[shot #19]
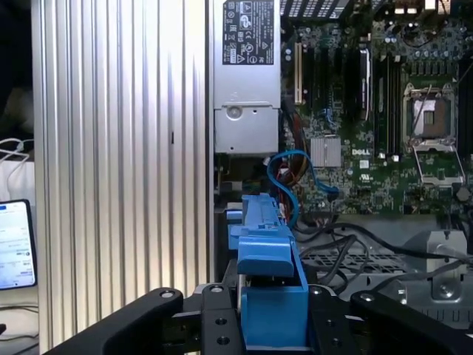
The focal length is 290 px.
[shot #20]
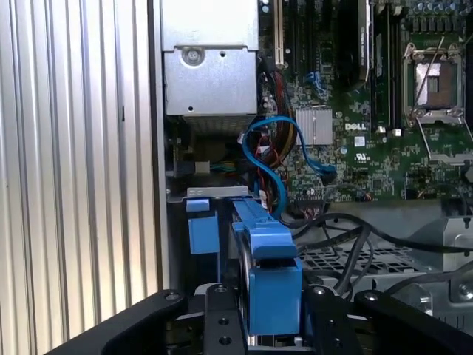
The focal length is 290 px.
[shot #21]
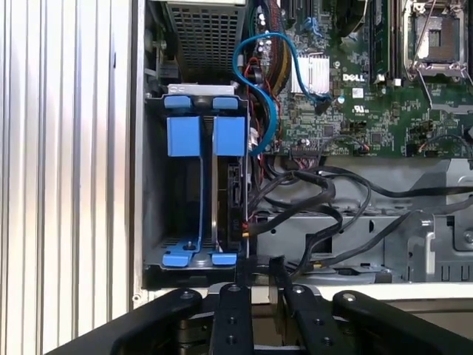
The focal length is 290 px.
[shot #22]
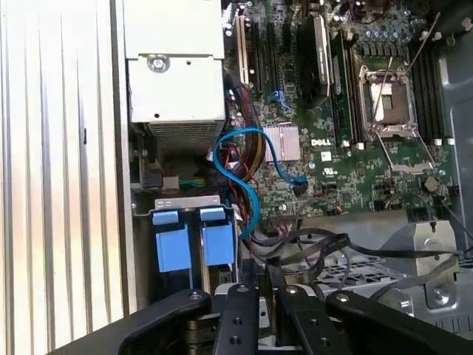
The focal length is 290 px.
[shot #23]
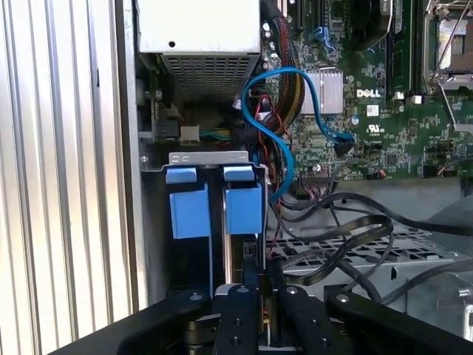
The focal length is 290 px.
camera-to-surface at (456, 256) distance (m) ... 0.251
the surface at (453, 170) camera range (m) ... 0.323
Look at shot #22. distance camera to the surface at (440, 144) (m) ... 0.380
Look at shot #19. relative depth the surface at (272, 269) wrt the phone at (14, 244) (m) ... -0.412
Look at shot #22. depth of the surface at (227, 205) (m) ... 0.288
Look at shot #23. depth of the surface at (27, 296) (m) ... 0.304
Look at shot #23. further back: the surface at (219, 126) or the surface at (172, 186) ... surface at (219, 126)
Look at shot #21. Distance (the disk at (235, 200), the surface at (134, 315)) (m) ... 0.115
